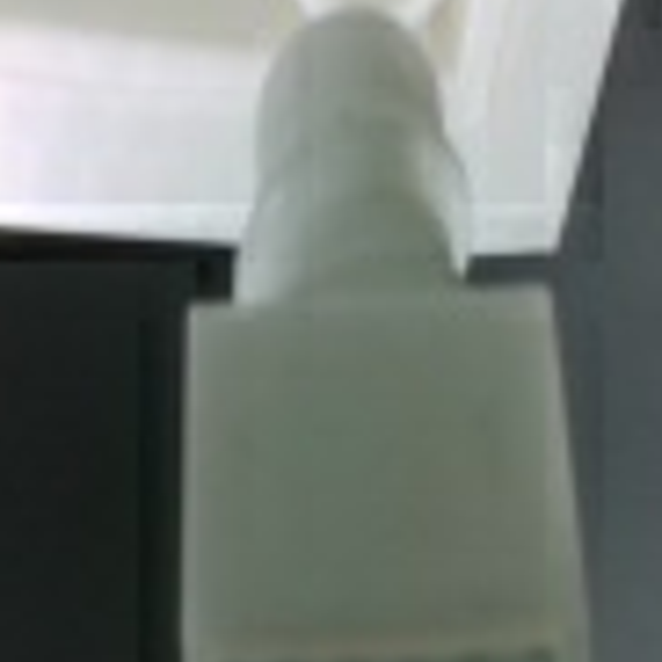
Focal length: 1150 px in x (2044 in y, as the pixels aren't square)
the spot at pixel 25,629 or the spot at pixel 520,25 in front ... The spot at pixel 520,25.
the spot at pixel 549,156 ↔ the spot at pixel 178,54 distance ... 7 centimeters.
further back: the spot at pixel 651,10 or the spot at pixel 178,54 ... The spot at pixel 651,10.
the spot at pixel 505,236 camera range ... 23 centimeters.
